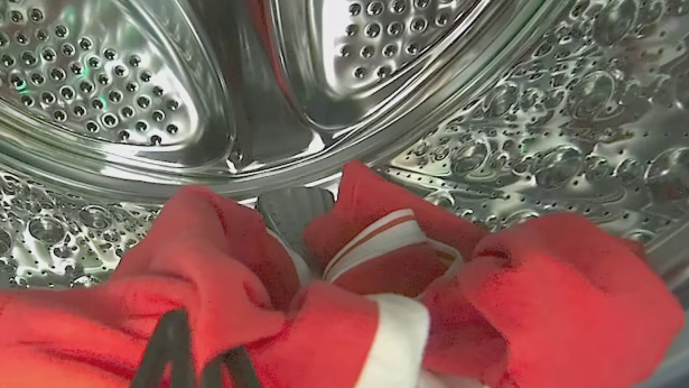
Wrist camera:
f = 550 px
The spot at pixel (264, 183) has a depth from the camera of 418 millimeters.
The spot at pixel (106, 171) appears at a camera distance of 387 millimeters.
The distance from the camera to the spot at pixel (307, 101) is 401 millimeters.
The real-world distance between the spot at pixel (307, 101) and the spot at pixel (260, 176) is approximately 65 millimeters.
